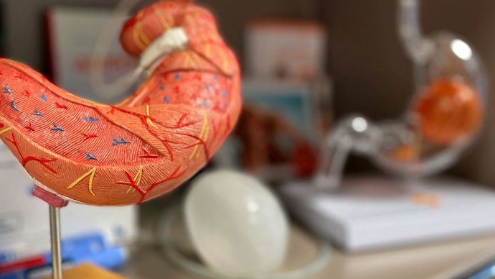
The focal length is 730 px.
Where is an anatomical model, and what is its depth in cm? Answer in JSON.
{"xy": [121, 129], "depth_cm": 46.2}
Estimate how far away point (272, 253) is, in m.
0.606
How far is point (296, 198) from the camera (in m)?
0.754
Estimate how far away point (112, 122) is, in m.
0.463
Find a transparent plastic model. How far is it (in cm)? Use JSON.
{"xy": [425, 113], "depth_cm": 73.3}
